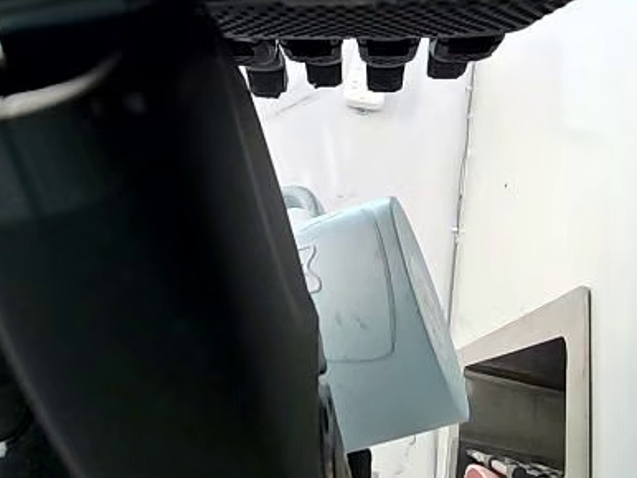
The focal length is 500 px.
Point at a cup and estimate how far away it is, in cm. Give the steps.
Position in the image: (375, 320)
Opposite edges: (355, 207), (410, 436)
Size in pixels = √((410 − 355)² + (436 − 207)²) = 236 px
True size ≈ 7.7 cm
Distance = focal length × true size / size in pixels = 500 × 7.7 / 236 = 16.3 cm
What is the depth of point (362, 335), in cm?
16.2
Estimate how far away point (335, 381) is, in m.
0.163
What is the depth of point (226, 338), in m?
0.056
